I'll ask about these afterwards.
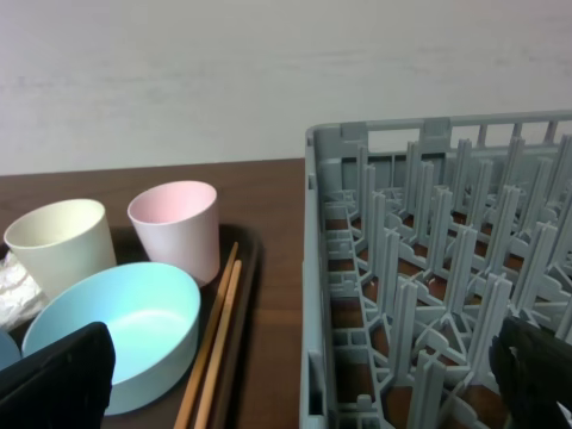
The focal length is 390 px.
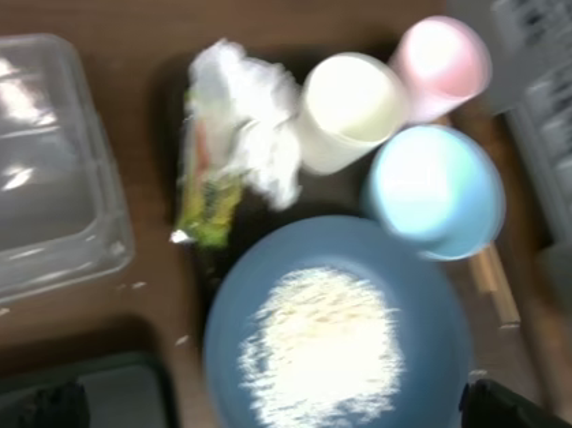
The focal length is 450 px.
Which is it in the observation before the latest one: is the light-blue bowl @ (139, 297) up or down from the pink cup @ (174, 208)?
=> down
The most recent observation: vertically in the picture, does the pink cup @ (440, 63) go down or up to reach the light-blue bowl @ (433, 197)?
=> down
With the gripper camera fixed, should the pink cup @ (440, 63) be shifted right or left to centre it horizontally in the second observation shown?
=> left
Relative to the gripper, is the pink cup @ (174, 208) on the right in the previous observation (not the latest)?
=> no
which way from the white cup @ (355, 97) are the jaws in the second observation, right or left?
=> left
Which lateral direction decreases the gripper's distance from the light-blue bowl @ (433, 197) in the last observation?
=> right
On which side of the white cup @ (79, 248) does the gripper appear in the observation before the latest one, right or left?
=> right
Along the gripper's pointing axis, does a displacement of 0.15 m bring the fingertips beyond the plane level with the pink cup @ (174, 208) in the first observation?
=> no
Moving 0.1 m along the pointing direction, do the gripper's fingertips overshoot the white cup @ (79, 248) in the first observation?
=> no
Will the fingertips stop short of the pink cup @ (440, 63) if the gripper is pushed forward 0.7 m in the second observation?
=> no
